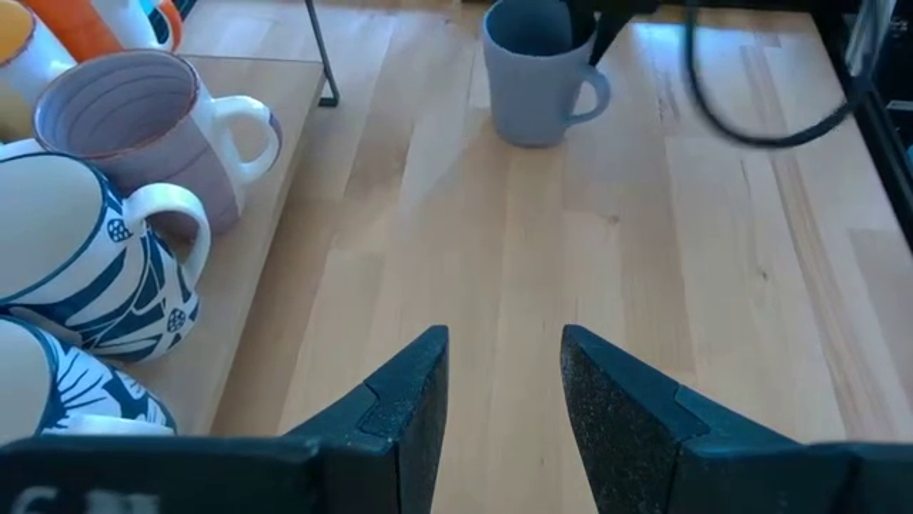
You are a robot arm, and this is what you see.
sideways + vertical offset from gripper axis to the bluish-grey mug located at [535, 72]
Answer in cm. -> Right: 4.6 centimeters / up: 7.1 centimeters.
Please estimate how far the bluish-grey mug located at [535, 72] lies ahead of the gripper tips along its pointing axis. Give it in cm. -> 28.6 centimeters.
